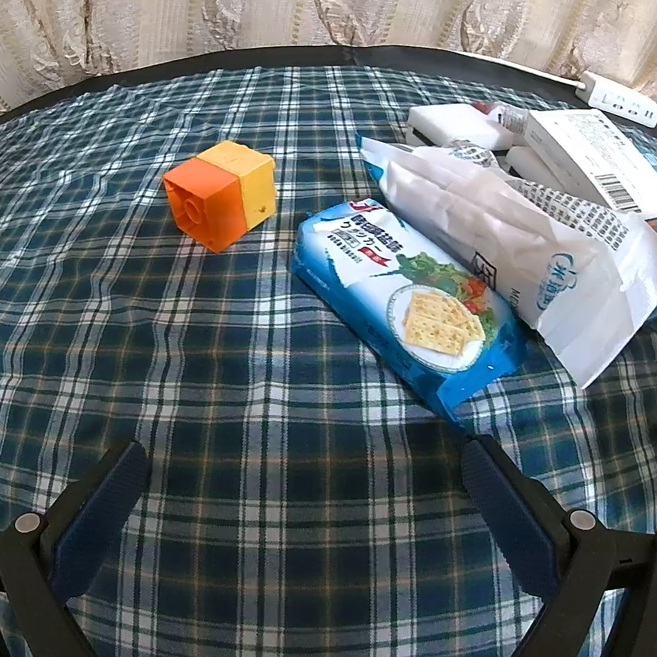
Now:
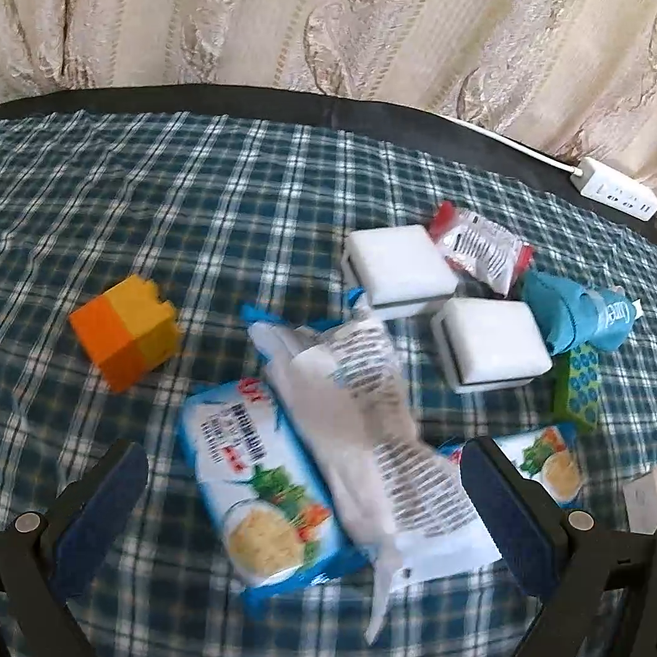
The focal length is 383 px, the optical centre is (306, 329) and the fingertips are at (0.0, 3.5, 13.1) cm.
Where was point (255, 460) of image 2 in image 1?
[395, 252]
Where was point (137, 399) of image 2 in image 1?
[241, 253]
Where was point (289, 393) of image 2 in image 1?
[411, 182]
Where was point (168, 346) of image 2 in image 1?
[267, 205]
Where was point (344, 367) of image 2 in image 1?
[458, 152]
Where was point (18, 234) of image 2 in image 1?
[78, 169]
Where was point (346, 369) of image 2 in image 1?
[461, 153]
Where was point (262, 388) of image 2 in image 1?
[372, 202]
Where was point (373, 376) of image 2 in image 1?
[485, 159]
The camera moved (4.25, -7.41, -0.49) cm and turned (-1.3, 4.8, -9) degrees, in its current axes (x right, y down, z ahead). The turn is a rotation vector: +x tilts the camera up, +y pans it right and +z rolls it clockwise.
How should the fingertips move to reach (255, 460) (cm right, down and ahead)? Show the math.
Match in image 1: (395, 252)
Lens distortion: small
With the camera's turn undone = (395, 252) rotated by (1.3, -4.8, 9) degrees = (374, 257)
Shift in y = 257 - 460 = -203 px
Pixels from centre = 257 - 329 = -72 px
Depth = (focal length * move down - pixels from centre * move ahead) / shift = (383 * (-7.41) - (-72) * (-0.49)) / (-203) = (-2838.03 - 35.28) / (-203) = -2873.31 / (-203) = 14.2 cm
Right of the camera ≈ -2.0 cm
Down from the camera ≈ 5.1 cm
From the fingertips = (right, down, depth) - fingertips = (-2.0, 5.1, 14.2) - (0.0, 3.5, 13.1) = (-2.0, 1.6, 1.1) cm
Between the fingers? no
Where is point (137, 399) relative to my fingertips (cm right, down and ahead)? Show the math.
Match in image 1: (241, 253)
Lens distortion: noticeable, but triangulation still works here
With the camera's turn undone = (241, 253) rotated by (1.3, -4.8, 9) degrees = (221, 231)
Shift in y = 231 - 399 = -168 px
Pixels from centre = 231 - 329 = -98 px
Depth = (focal length * move down - pixels from centre * move ahead) / shift = (383 * (-7.41) - (-98) * (-0.49)) / (-168) = (-2838.03 - 48.02) / (-168) = -2886.05 / (-168) = 17.2 cm
Right of the camera ≈ -8.3 cm
Down from the camera ≈ 3.4 cm
From the fingertips = (right, down, depth) - fingertips = (-8.3, 3.4, 17.2) - (0.0, 3.5, 13.1) = (-8.3, -0.1, 4.1) cm
Between the fingers? no
